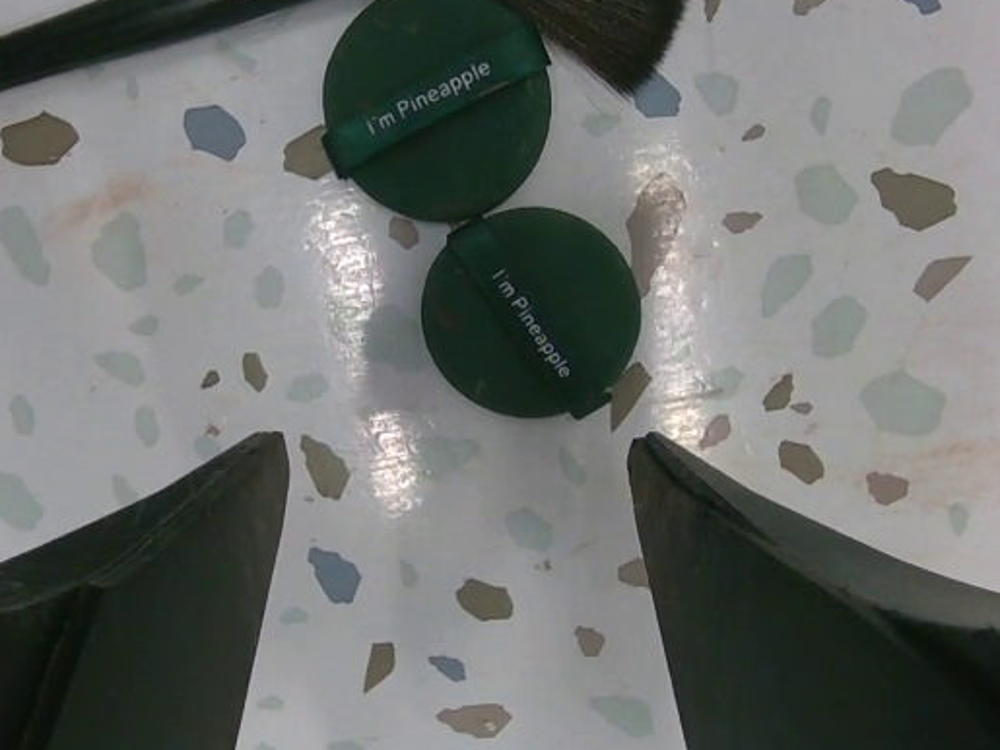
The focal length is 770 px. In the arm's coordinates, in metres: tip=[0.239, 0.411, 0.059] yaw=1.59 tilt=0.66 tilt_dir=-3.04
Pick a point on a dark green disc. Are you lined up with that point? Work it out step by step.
Dark green disc: pixel (531, 298)
Spot straight below the gripper: (468, 391)
Error right in the picture ≈ 0.015 m
Error up in the picture ≈ 0.025 m
Picture right, in the arm's axes = (cos(yaw), sin(yaw)) = (cos(1.59), sin(1.59)) = (-0.019, 1.000)
Picture up, in the arm's axes = (-sin(yaw), cos(yaw)) = (-1.000, -0.019)
Move = error right * picture right + error up * picture up = 0.015 * (-0.019, 1.000) + 0.025 * (-1.000, -0.019) = (-0.025, 0.015) m
New position = tip + move = (0.239, 0.411) + (-0.025, 0.015) = (0.214, 0.426) m
Distance to move = sqrt((-0.025)^2 + 0.015^2) = 0.029 m
Lined up (within 0.02 m)? 0.029 >= 0.02, so no
